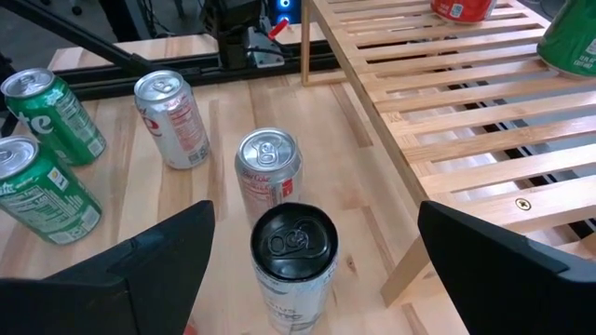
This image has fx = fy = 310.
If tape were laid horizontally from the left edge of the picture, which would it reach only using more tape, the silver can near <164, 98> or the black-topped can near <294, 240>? the black-topped can
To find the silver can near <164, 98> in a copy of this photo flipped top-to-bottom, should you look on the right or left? left
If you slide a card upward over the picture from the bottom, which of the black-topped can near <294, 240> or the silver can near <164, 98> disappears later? the silver can
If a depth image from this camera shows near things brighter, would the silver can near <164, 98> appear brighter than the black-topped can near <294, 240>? no
